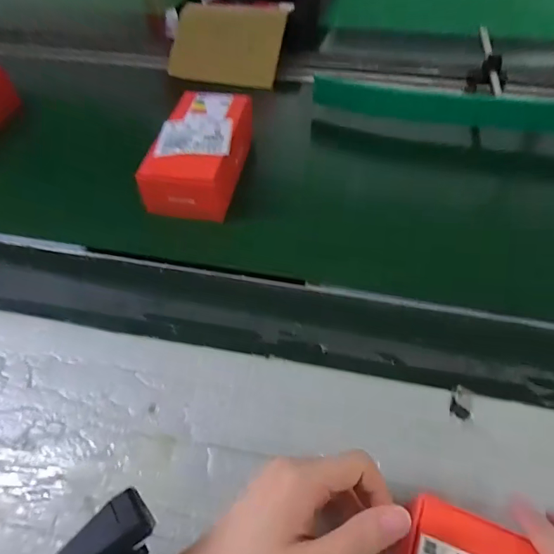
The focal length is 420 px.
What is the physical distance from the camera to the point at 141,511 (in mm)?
245

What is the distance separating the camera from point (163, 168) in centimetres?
45.8

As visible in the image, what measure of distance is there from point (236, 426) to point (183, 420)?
1.79 inches

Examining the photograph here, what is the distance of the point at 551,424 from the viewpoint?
0.33 metres

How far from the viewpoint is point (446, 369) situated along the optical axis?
36.1 cm

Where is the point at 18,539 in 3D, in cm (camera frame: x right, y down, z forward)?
(-18.8, 19.0, 30.4)

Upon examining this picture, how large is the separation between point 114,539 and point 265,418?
5.47 inches

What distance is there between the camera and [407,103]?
2.112ft

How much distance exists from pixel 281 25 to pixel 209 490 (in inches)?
25.22

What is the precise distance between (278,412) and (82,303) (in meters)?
0.23

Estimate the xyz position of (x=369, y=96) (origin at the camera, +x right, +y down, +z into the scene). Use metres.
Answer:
(0.139, -0.273, 0.631)

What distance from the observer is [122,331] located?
0.40m

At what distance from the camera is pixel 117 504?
0.789 ft

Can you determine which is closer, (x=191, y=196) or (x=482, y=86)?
(x=191, y=196)

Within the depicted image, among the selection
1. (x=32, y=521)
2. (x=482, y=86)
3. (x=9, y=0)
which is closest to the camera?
(x=32, y=521)

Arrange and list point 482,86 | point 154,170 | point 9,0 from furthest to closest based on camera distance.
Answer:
point 9,0, point 482,86, point 154,170

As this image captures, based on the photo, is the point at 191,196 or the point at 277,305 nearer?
the point at 277,305

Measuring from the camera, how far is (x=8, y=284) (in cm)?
43.5

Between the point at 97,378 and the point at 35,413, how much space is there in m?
0.06

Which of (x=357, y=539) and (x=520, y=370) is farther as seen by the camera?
(x=520, y=370)

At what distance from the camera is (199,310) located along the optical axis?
413mm

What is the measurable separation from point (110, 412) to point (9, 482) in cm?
8.6

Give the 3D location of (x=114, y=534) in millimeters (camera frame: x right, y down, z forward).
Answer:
(-90, 143, 233)
